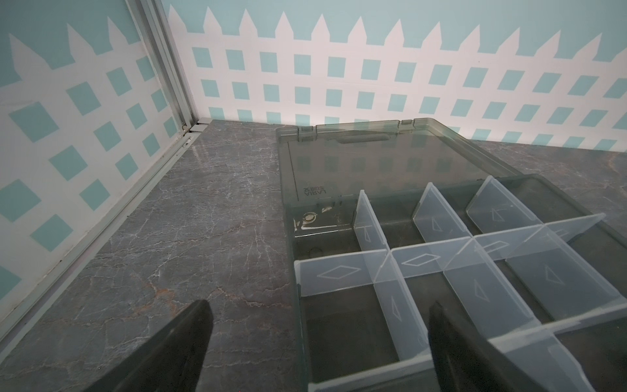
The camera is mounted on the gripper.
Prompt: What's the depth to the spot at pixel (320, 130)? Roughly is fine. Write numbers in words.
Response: Three hundred ninety millimetres

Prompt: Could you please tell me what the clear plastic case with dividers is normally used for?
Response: It is normally used for sorting and storing small items.

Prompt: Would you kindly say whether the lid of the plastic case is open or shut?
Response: It is open.

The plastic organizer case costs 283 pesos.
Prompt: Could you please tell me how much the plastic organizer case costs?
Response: The plastic organizer case costs 283 pesos.

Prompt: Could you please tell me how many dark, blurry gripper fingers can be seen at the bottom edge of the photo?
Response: There are two dark gripper fingers at the bottom edge.

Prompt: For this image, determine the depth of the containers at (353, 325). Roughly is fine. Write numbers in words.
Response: One hundred eighty millimetres

